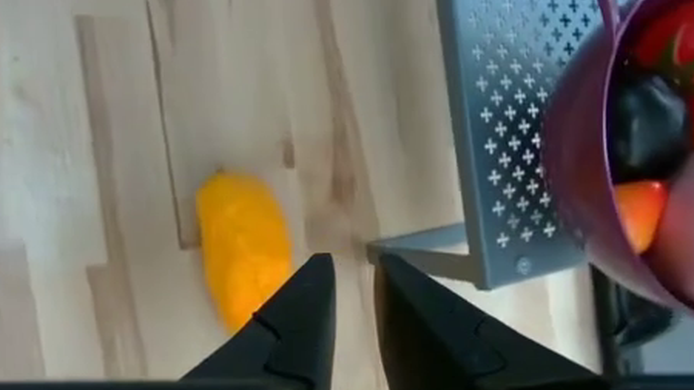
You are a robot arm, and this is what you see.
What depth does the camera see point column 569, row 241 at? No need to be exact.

28 centimetres

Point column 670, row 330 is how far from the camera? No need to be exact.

46 centimetres

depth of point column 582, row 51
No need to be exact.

22 centimetres

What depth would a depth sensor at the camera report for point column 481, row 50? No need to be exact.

26 centimetres

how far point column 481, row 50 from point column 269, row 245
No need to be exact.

16 centimetres

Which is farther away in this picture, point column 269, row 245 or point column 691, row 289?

point column 269, row 245

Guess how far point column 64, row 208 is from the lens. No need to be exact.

29 centimetres

